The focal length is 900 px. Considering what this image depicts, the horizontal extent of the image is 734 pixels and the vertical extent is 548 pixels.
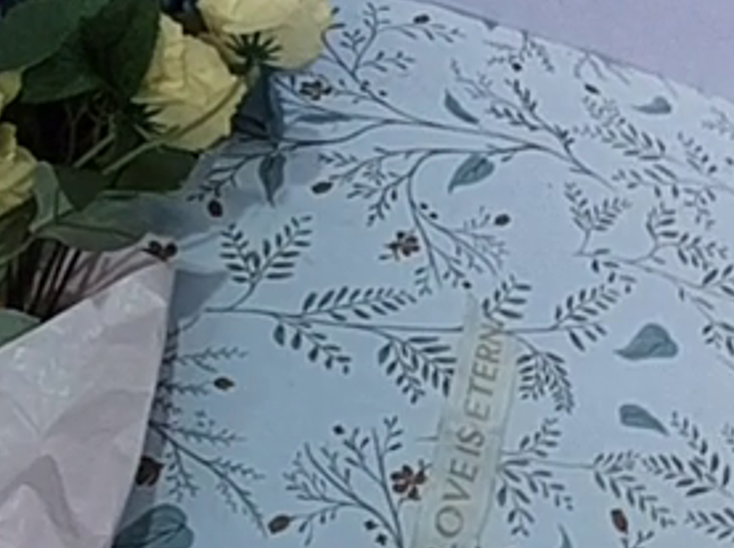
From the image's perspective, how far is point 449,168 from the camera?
0.432 m

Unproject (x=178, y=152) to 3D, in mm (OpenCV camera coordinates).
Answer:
(-75, -50, 355)

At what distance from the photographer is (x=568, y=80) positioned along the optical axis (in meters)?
0.491

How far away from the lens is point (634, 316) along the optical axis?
39.4 cm

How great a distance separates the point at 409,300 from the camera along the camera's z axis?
1.245 feet

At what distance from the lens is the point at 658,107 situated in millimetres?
490

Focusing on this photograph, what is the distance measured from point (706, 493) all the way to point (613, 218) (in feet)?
0.470

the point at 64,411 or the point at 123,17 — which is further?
the point at 123,17

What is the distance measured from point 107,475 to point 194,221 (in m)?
0.148

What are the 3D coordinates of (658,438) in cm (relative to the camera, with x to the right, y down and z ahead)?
(12.1, 6.5, 35.6)

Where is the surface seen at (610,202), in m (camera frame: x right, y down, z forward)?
(0.121, -0.036, 0.436)

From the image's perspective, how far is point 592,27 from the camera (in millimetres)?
499

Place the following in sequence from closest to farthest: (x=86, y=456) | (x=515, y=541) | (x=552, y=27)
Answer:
1. (x=86, y=456)
2. (x=515, y=541)
3. (x=552, y=27)

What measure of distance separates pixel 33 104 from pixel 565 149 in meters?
0.262

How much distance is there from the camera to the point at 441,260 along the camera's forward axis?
39.6cm

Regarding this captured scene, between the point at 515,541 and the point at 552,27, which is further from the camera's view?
the point at 552,27

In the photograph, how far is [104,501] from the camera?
0.262 meters

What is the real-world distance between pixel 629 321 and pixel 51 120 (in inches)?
10.15

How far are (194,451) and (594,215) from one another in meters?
0.224

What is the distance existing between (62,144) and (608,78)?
1.018ft

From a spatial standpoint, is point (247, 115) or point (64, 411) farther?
point (247, 115)

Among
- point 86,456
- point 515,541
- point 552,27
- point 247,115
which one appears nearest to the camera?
point 86,456

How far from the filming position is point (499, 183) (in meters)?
0.431
